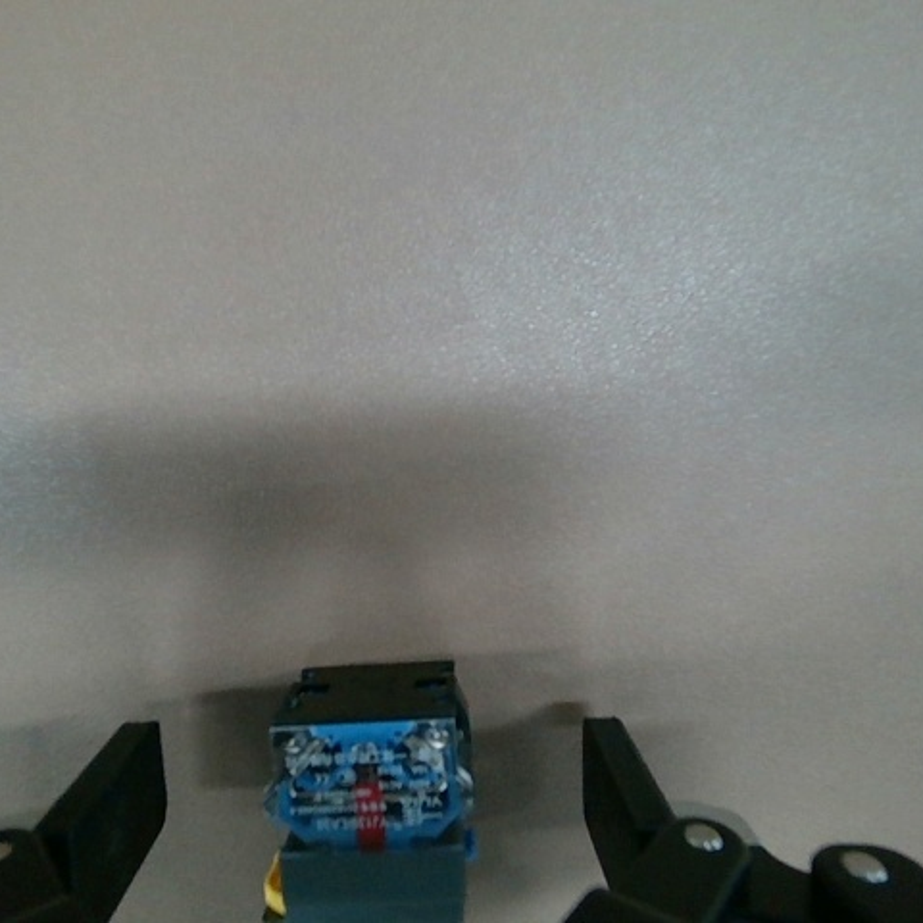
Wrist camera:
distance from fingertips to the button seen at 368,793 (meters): 0.042
